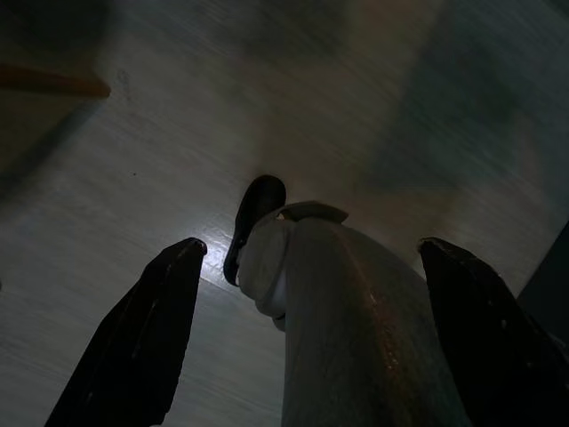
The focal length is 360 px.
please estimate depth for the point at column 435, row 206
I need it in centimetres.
62.5
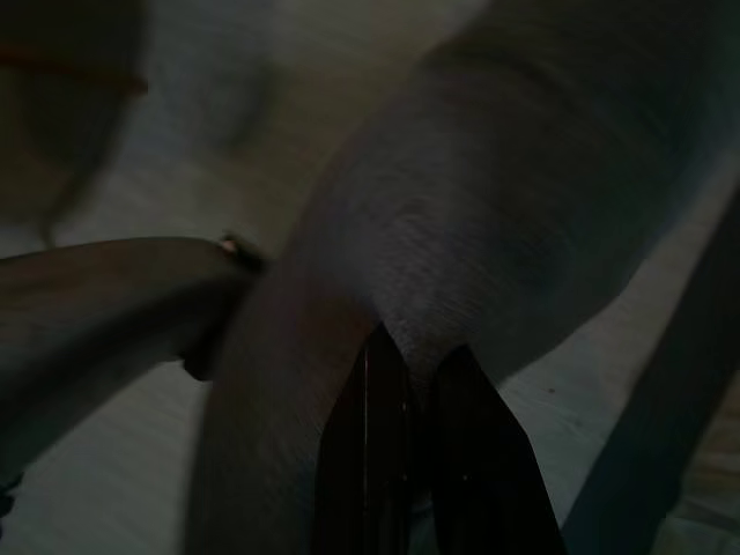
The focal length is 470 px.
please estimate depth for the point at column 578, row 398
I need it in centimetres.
59.1
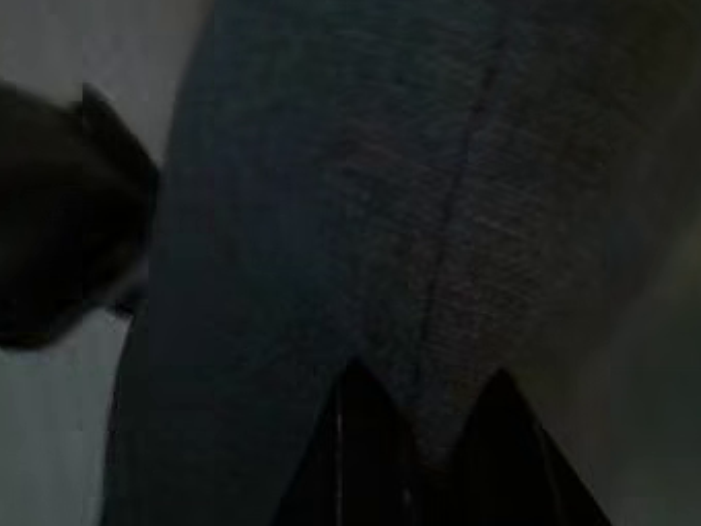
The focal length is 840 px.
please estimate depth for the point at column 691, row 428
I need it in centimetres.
56.6
